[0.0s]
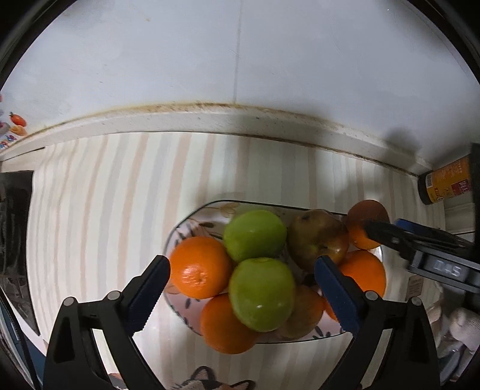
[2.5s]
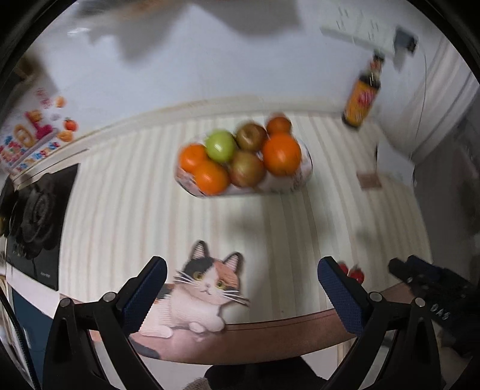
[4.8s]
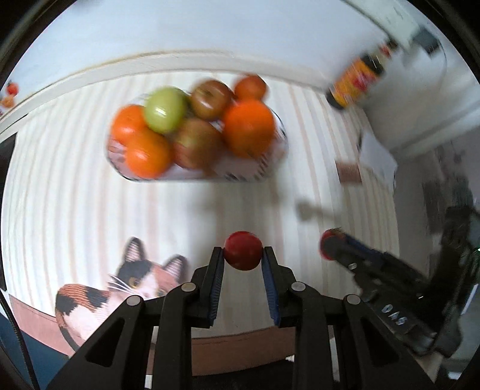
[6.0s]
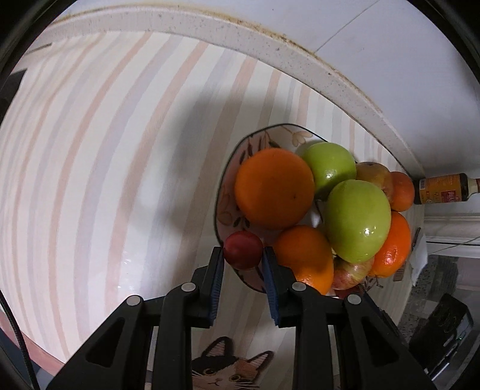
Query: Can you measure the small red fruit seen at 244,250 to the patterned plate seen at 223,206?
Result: 3.9cm
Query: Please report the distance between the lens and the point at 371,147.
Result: 24.1cm
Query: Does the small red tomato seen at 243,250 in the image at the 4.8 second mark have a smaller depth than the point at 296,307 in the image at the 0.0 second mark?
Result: yep
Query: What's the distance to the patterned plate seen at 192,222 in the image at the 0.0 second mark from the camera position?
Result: 18.6cm
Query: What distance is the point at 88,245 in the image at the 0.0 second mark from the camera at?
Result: 19.2cm
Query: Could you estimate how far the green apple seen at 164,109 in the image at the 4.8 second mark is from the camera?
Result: 18.9cm
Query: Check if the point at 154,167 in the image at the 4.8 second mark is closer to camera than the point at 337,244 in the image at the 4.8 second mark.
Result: nope
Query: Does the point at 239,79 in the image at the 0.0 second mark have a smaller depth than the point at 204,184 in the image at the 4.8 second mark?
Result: yep
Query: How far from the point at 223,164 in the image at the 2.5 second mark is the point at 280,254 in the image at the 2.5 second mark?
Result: 18.3cm
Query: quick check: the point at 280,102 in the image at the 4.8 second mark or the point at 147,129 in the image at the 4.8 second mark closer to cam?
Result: the point at 147,129 in the image at the 4.8 second mark
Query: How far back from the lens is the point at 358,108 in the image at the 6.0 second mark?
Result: 20.7cm
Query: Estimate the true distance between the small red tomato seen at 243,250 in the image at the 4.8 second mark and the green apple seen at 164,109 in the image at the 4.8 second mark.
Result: 18.8cm
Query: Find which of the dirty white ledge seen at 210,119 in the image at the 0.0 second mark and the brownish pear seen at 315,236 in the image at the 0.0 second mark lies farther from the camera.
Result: the dirty white ledge
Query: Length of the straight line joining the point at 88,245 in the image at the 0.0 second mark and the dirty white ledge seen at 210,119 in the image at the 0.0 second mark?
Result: 24.2cm
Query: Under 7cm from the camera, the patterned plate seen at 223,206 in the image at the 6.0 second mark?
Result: nope
